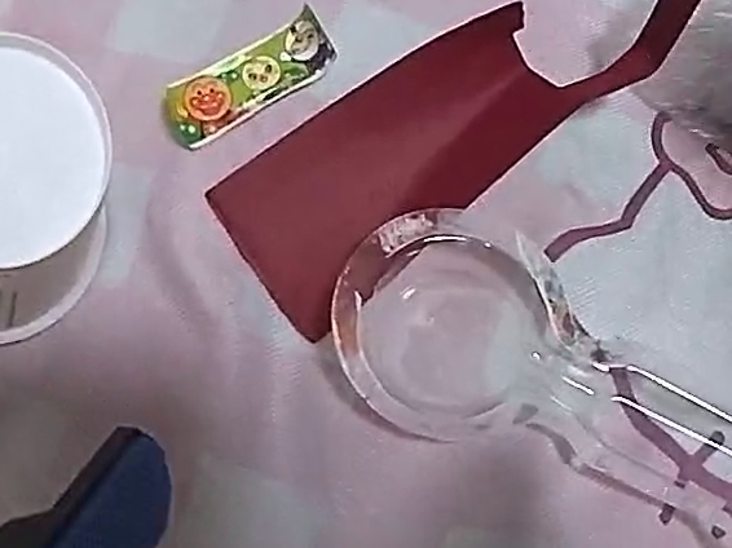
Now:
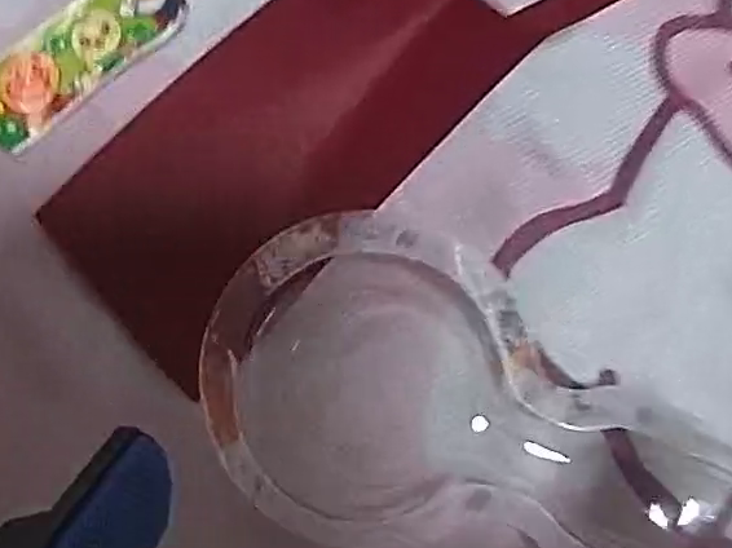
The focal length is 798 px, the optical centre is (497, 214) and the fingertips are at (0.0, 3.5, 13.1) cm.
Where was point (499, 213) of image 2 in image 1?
[545, 225]
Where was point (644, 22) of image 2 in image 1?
[647, 108]
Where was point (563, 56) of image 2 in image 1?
[590, 125]
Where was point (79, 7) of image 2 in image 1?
[249, 51]
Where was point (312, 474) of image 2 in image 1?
[410, 384]
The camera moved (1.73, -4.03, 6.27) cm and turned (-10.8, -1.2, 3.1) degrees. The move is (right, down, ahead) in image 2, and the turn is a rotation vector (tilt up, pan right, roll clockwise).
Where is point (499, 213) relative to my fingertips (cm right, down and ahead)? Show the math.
Match in image 1: (545, 225)
Lens distortion: small
Without the rotation = (545, 225) rotated by (10.8, 1.2, -3.1) degrees = (559, 70)
Shift in y = 70 - 213 = -143 px
Pixels from centre = 70 - 214 = -144 px
Depth = (focal length · move down - pixels from centre · move ahead) / shift = (798 · (-4.03) - (-144) · 6.27) / (-143) = (-3215.94 - (-902.88)) / (-143) = -2313.06 / (-143) = 16.2 cm
Right of the camera = (x - centre x) · depth / focal length = (499 - 497) · 16.2 / 798 = 0.0 cm
Down from the camera = (y - centre y) · depth / focal length = (213 - 214) · 16.2 / 798 = 0.0 cm
From the fingertips = (right, down, depth) - fingertips = (0.0, 0.0, 16.2) - (0.0, 3.5, 13.1) = (0.0, -3.5, 3.1) cm
Would closing now pinch that exact spot? no
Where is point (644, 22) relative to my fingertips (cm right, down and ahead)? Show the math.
Match in image 1: (647, 108)
Lens distortion: small
Without the rotation = (647, 108) rotated by (10.8, 1.2, -3.1) degrees = (661, -61)
Shift in y = -61 - 22 = -83 px
Pixels from centre = -61 - 214 = -275 px
Depth = (focal length · move down - pixels from centre · move ahead) / shift = (798 · (-4.03) - (-275) · 6.27) / (-83) = (-3215.94 - (-1724.25)) / (-83) = -1491.69 / (-83) = 18.0 cm
Right of the camera ≈ 3.4 cm
Down from the camera ≈ -4.5 cm
From the fingertips = (right, down, depth) - fingertips = (3.4, -4.5, 18.0) - (0.0, 3.5, 13.1) = (3.4, -8.0, 4.9) cm
Would closing now pinch that exact spot? no
